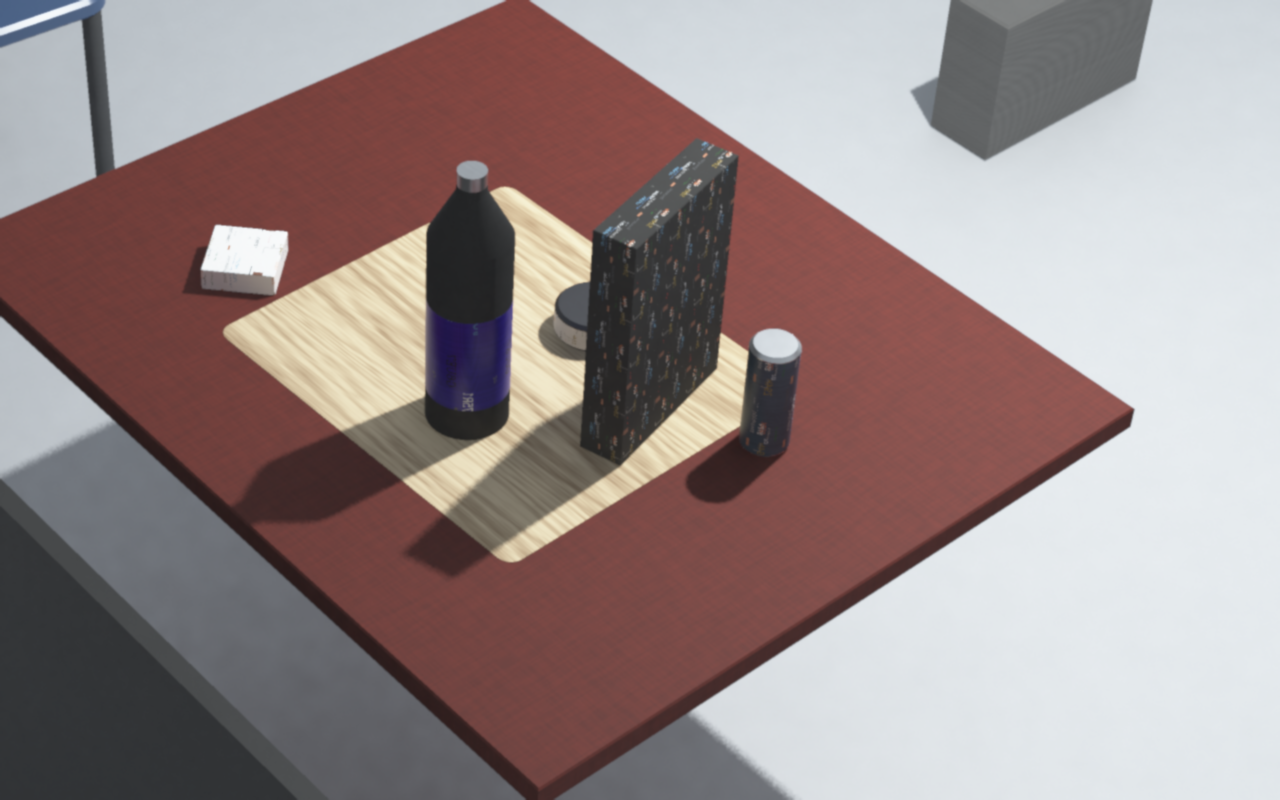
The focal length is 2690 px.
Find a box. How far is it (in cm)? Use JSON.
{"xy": [244, 260], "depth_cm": 292.1}
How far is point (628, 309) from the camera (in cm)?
261.4
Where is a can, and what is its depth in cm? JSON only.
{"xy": [769, 392], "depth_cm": 270.9}
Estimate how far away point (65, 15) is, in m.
3.66
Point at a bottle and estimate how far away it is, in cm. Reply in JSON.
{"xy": [469, 311], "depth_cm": 265.1}
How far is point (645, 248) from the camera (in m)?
2.58
